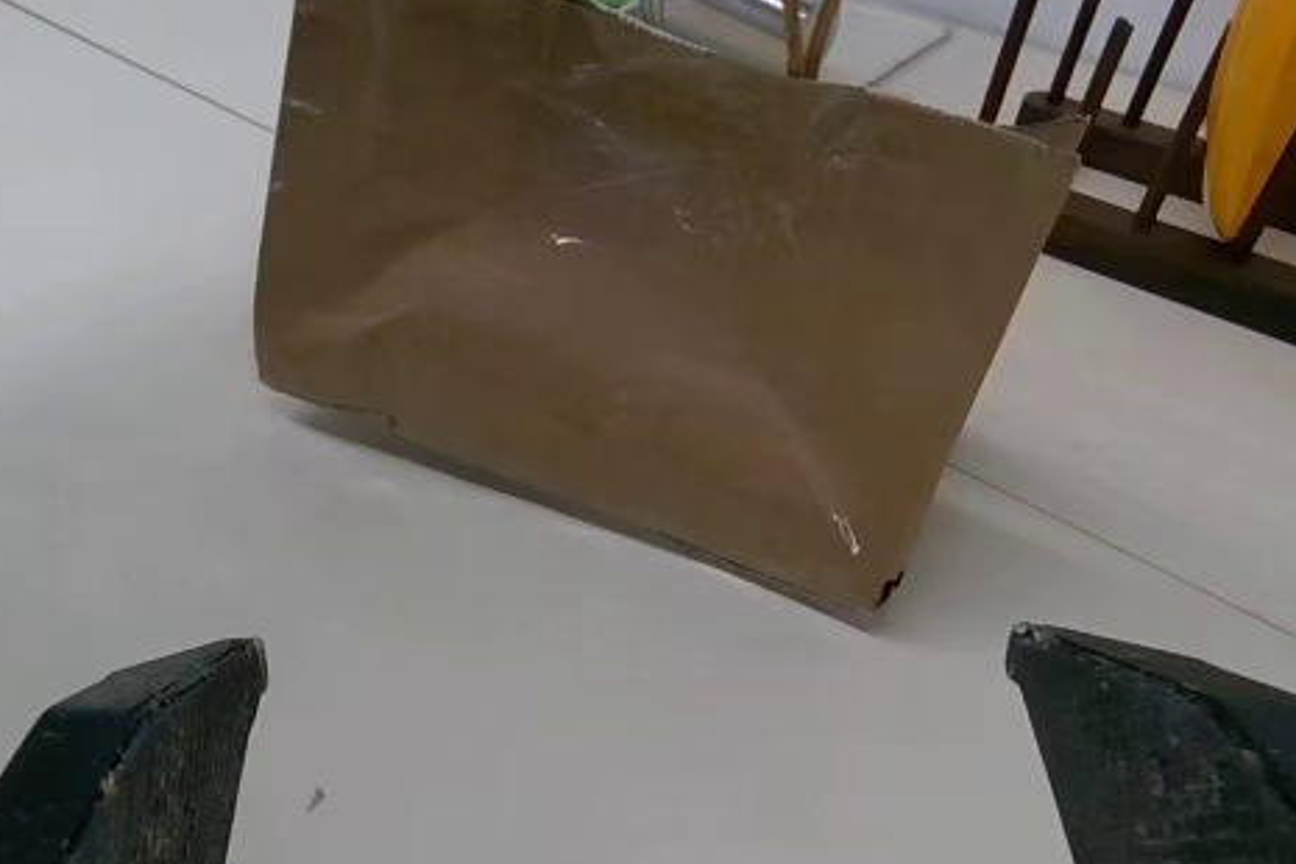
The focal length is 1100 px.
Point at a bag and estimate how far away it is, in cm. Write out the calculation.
Pixel: (648, 352)
Edges: (272, 172), (978, 387)
Apparent size = sqrt((978 - 272)^2 + (387 - 172)^2) = 738 px
Actual size ≈ 19.1 cm
Distance from the camera = focal length * actual size / apparent size = 1100 * 19.1 / 738 = 28.5 cm
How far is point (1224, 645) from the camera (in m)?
0.30
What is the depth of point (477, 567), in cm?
30.7
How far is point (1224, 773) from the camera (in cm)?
7.2
